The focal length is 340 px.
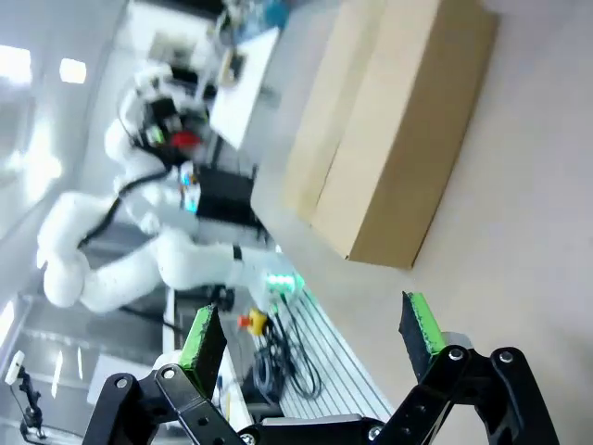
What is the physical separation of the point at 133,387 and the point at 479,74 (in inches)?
16.99

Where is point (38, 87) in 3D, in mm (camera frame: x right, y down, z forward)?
(-2534, -1401, 2379)

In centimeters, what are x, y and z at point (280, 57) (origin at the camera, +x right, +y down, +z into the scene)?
(-7.3, -76.7, 135.4)

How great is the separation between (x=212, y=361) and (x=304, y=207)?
367mm

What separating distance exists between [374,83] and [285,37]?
113.4 centimetres

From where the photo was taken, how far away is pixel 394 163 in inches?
13.44

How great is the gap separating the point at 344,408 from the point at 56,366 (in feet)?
10.875

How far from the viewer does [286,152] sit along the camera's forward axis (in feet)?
2.808

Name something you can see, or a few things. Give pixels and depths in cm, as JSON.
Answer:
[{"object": "box", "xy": [394, 130], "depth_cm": 33.1}]

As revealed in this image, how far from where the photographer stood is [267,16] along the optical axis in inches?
138.87

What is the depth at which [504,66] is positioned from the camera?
1.015ft

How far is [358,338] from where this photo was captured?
483 mm

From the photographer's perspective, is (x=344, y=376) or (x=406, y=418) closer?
(x=406, y=418)

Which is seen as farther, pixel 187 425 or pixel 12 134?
pixel 12 134

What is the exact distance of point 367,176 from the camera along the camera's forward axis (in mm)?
362

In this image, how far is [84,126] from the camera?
14.215 feet

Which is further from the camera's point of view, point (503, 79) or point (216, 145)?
point (216, 145)

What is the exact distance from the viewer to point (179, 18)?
15.688 feet
